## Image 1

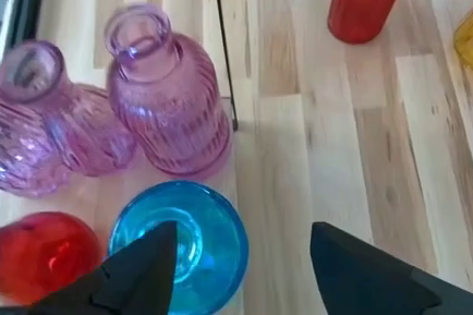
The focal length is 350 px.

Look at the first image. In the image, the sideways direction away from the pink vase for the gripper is right.
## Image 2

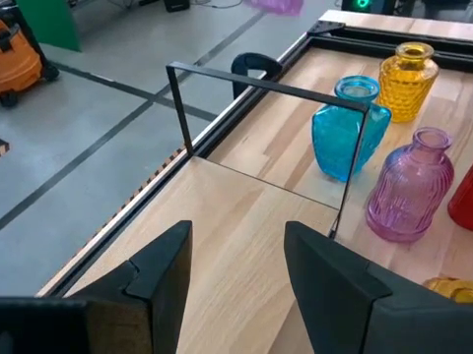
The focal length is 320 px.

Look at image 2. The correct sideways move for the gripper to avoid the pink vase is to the left.
